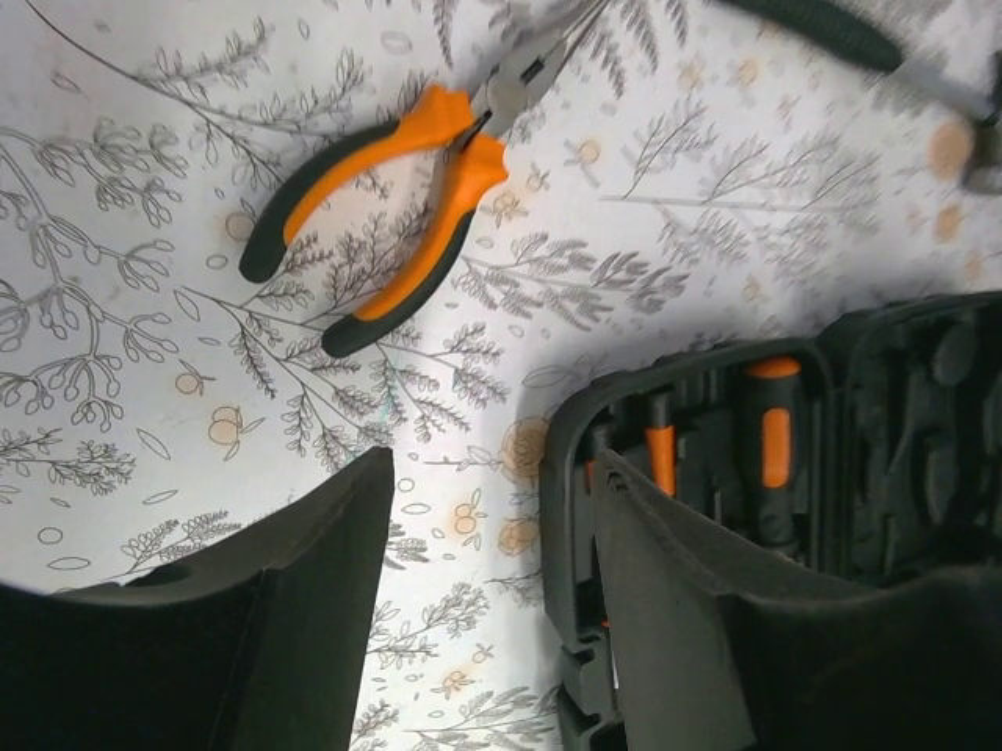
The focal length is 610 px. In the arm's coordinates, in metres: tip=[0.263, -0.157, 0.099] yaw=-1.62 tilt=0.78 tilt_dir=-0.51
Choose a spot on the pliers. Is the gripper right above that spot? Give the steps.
Pliers: at (467, 125)
Going straight down, the gripper lands at: (396, 391)
Offset right in the picture: about 0.021 m
Offset up in the picture: about 0.092 m
Picture right, in the arm's axes = (cos(yaw), sin(yaw)) = (cos(-1.62), sin(-1.62)) = (-0.049, -0.999)
Picture up, in the arm's axes = (-sin(yaw), cos(yaw)) = (0.999, -0.049)
Move = offset right * picture right + offset up * picture up = 0.021 * (-0.049, -0.999) + 0.092 * (0.999, -0.049) = (0.091, -0.025) m
Goal = tip + move = (0.263, -0.157) + (0.091, -0.025) = (0.354, -0.182) m
Distance to move = sqrt(0.091^2 + (-0.025)^2) = 0.094 m
Lined up (within 0.02 m)? 0.094 >= 0.02, so no
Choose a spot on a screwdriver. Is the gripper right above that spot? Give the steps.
Screwdriver: at (771, 413)
Going straight down, the gripper lands at: (396, 391)
Offset right in the picture: about 0.156 m
Offset up in the picture: about -0.016 m
Picture right, in the arm's axes = (cos(yaw), sin(yaw)) = (cos(-1.62), sin(-1.62)) = (-0.049, -0.999)
Picture up, in the arm's axes = (-sin(yaw), cos(yaw)) = (0.999, -0.049)
Move = offset right * picture right + offset up * picture up = 0.156 * (-0.049, -0.999) + (-0.016) * (0.999, -0.049) = (-0.024, -0.155) m
Goal = tip + move = (0.263, -0.157) + (-0.024, -0.155) = (0.239, -0.312) m
Distance to move = sqrt((-0.024)^2 + (-0.155)^2) = 0.157 m
Lined up (within 0.02 m)? 0.157 >= 0.02, so no
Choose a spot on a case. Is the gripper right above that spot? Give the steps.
Case: at (843, 446)
Going straight down, the gripper lands at: (396, 391)
Offset right in the picture: about 0.206 m
Offset up in the picture: about -0.038 m
Picture right, in the arm's axes = (cos(yaw), sin(yaw)) = (cos(-1.62), sin(-1.62)) = (-0.049, -0.999)
Picture up, in the arm's axes = (-sin(yaw), cos(yaw)) = (0.999, -0.049)
Move = offset right * picture right + offset up * picture up = 0.206 * (-0.049, -0.999) + (-0.038) * (0.999, -0.049) = (-0.048, -0.204) m
Goal = tip + move = (0.263, -0.157) + (-0.048, -0.204) = (0.215, -0.361) m
Distance to move = sqrt((-0.048)^2 + (-0.204)^2) = 0.210 m
Lined up (within 0.02 m)? 0.210 >= 0.02, so no
